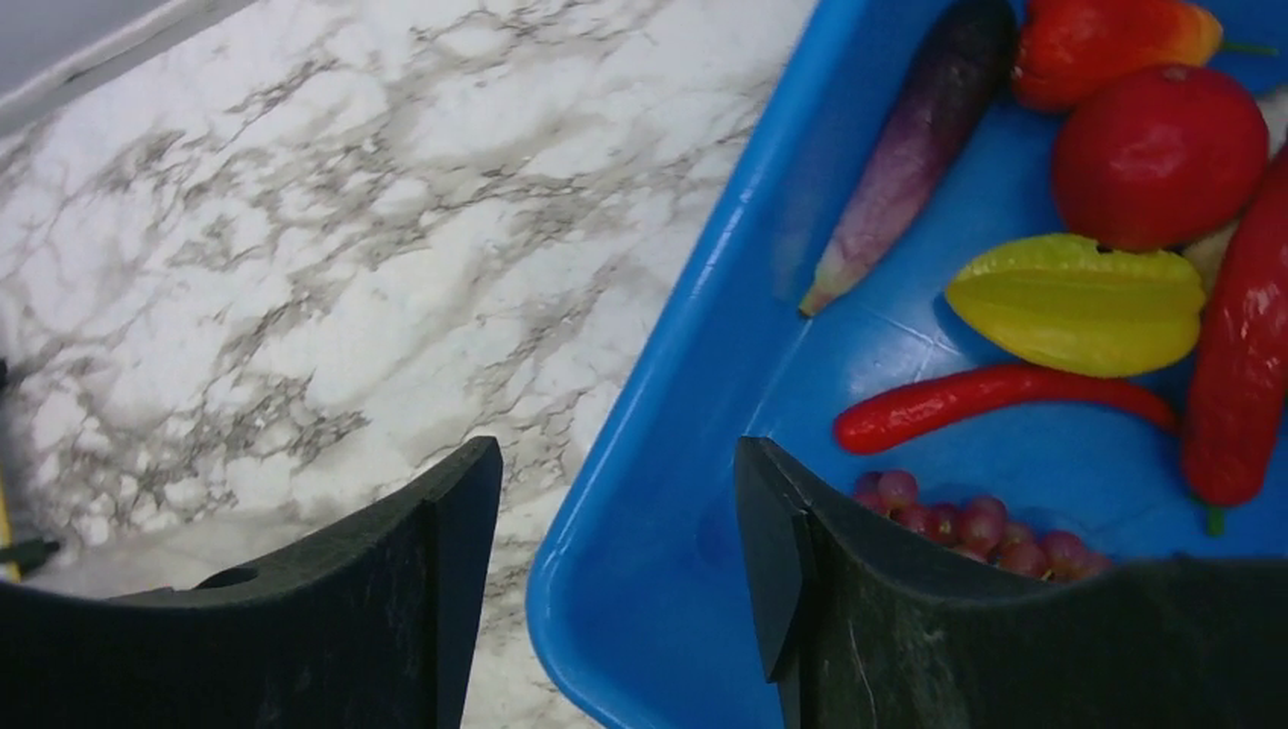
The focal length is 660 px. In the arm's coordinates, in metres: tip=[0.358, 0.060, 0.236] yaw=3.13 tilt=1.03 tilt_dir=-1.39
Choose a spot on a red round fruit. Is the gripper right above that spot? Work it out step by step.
Red round fruit: at (1165, 140)
Where the gripper would land: (755, 448)
Gap right in the image ≈ 0.171 m
Gap up in the image ≈ 0.114 m
Image right, in the arm's axes = (cos(yaw), sin(yaw)) = (cos(3.13), sin(3.13)) = (-1.000, 0.012)
Image up, in the arm's axes = (-sin(yaw), cos(yaw)) = (-0.012, -1.000)
Move = gap right × image right + gap up × image up = 0.171 × (-1.000, 0.012) + 0.114 × (-0.012, -1.000) = (-0.172, -0.112) m
New position = tip + move = (0.358, 0.060) + (-0.172, -0.112) = (0.186, -0.052) m
Distance to move = √((-0.172)² + (-0.112)²) = 0.205 m
Lined up (within 0.02 m)? 0.205 ≥ 0.02, so no
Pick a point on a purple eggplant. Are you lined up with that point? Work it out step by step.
Purple eggplant: at (959, 72)
Where the gripper would land: (755, 448)
Gap right in the image ≈ 0.105 m
Gap up in the image ≈ 0.168 m
Image right, in the arm's axes = (cos(yaw), sin(yaw)) = (cos(3.13), sin(3.13)) = (-1.000, 0.012)
Image up, in the arm's axes = (-sin(yaw), cos(yaw)) = (-0.012, -1.000)
Move = gap right × image right + gap up × image up = 0.105 × (-1.000, 0.012) + 0.168 × (-0.012, -1.000) = (-0.107, -0.167) m
New position = tip + move = (0.358, 0.060) + (-0.107, -0.167) = (0.251, -0.107) m
Distance to move = √((-0.107)² + (-0.167)²) = 0.198 m
Lined up (within 0.02 m)? 0.198 ≥ 0.02, so no
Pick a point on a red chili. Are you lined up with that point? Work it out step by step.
Red chili: at (924, 406)
Where the gripper would land: (755, 448)
Gap right in the image ≈ 0.084 m
Gap up in the image ≈ 0.018 m
Image right, in the arm's axes = (cos(yaw), sin(yaw)) = (cos(3.13), sin(3.13)) = (-1.000, 0.012)
Image up, in the arm's axes = (-sin(yaw), cos(yaw)) = (-0.012, -1.000)
Move = gap right × image right + gap up × image up = 0.084 × (-1.000, 0.012) + 0.018 × (-0.012, -1.000) = (-0.084, -0.017) m
New position = tip + move = (0.358, 0.060) + (-0.084, -0.017) = (0.274, 0.043) m
Distance to move = √((-0.084)² + (-0.017)²) = 0.086 m
Lined up (within 0.02 m)? 0.086 ≥ 0.02, so no
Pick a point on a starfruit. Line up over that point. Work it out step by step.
Starfruit: at (1088, 310)
Where the gripper would land: (755, 448)
Gap right in the image ≈ 0.148 m
Gap up in the image ≈ 0.056 m
Image right, in the arm's axes = (cos(yaw), sin(yaw)) = (cos(3.13), sin(3.13)) = (-1.000, 0.012)
Image up, in the arm's axes = (-sin(yaw), cos(yaw)) = (-0.012, -1.000)
Move = gap right × image right + gap up × image up = 0.148 × (-1.000, 0.012) + 0.056 × (-0.012, -1.000) = (-0.149, -0.054) m
New position = tip + move = (0.358, 0.060) + (-0.149, -0.054) = (0.209, 0.006) m
Distance to move = √((-0.149)² + (-0.054)²) = 0.158 m
Lined up before the move (within 0.02 m)? 0.158 ≥ 0.02, so no
